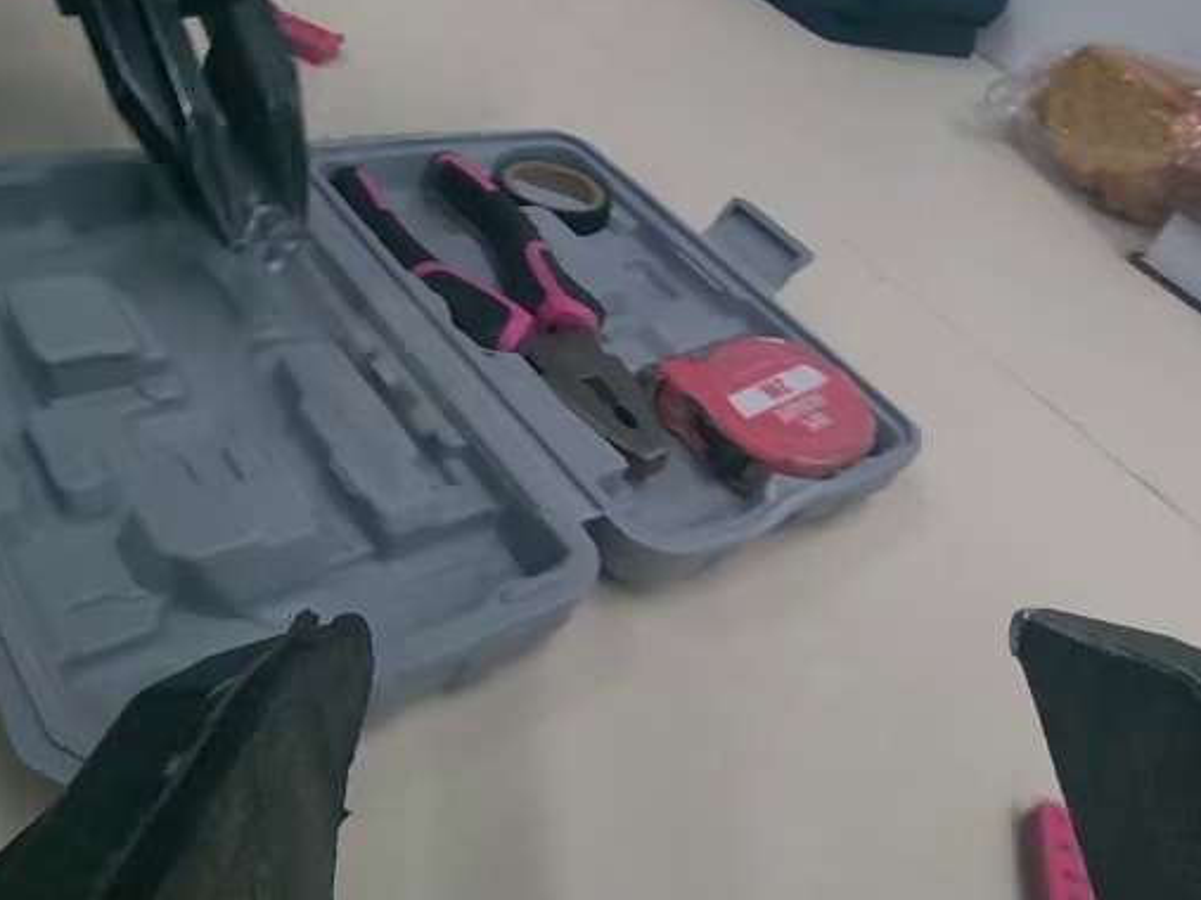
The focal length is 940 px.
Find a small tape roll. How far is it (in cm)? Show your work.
Pixel: (562, 188)
Opposite edges: (511, 163), (606, 215)
Size in pixels = √((606 - 511)² + (215 - 163)²) = 108 px
True size ≈ 4.3 cm
Depth = focal length × true size / size in pixels = 940 × 4.3 / 108 = 37.4 cm
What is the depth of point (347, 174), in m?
0.316
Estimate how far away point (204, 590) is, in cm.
19.8
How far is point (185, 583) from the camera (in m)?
0.197
